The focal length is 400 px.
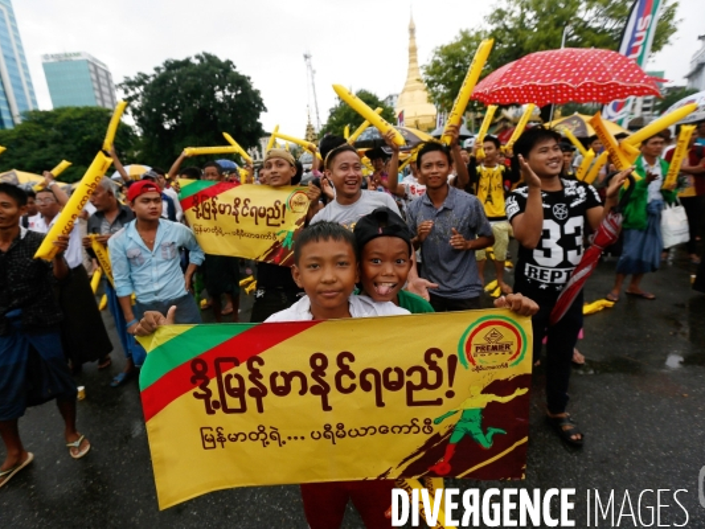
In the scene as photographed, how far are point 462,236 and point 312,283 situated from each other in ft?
5.75

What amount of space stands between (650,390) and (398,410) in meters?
2.86

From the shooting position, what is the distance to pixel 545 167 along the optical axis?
8.38 feet

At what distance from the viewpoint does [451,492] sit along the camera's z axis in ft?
8.13

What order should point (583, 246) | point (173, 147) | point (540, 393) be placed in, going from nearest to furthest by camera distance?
point (583, 246) < point (540, 393) < point (173, 147)

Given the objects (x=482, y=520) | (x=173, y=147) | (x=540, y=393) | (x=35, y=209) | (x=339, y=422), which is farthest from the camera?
(x=173, y=147)

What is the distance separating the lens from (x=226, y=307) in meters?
5.79

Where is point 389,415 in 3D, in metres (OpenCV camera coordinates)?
(0.15, 0.61, 1.62)

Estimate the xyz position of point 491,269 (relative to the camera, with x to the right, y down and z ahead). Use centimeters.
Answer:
(243, 8, 707)

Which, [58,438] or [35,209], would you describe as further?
[35,209]

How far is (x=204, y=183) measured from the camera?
379 cm

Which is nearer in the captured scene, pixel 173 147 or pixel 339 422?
pixel 339 422

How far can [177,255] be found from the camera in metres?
3.25

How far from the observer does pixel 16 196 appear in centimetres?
252

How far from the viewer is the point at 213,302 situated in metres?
5.05

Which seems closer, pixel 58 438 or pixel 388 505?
pixel 388 505

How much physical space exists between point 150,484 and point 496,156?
5.84 m

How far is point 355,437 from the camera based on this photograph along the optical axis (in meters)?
1.62

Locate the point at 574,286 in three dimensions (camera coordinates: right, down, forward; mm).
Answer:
(1423, 141, 2604)

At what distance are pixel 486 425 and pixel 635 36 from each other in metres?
11.9

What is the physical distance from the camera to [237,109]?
1264 inches

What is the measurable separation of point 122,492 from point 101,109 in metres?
44.9

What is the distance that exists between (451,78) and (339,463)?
23563 millimetres
